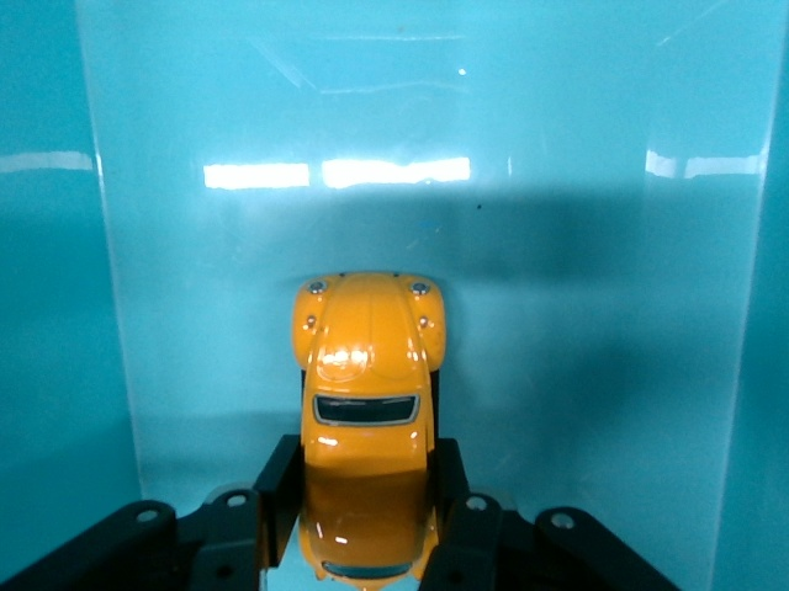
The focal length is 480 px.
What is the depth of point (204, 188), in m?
0.165
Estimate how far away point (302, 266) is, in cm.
16.8
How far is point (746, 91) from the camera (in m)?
0.145
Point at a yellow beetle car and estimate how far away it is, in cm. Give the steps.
Pixel: (367, 406)
Edges: (301, 431), (435, 431)
Apparent size = 435 - 301 = 134 px
True size ≈ 3.8 cm
Depth = focal length · true size / apparent size = 480 · 3.8 / 134 = 13.6 cm
